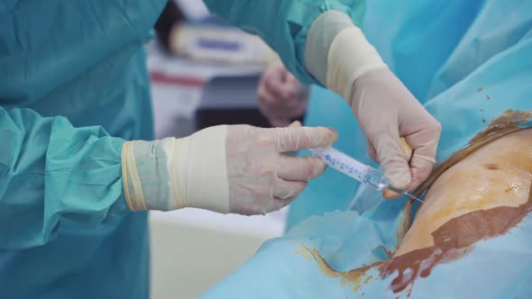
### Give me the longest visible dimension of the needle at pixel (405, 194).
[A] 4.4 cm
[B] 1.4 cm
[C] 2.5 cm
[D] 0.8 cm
A

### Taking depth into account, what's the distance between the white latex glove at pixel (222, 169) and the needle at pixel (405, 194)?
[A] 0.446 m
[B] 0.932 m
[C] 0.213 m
C

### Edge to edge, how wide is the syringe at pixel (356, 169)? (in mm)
19 mm

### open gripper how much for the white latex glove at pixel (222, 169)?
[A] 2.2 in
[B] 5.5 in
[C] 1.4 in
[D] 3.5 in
D

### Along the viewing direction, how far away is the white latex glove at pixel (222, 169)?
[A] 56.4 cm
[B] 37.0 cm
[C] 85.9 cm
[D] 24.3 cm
C

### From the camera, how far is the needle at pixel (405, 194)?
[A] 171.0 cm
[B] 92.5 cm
B

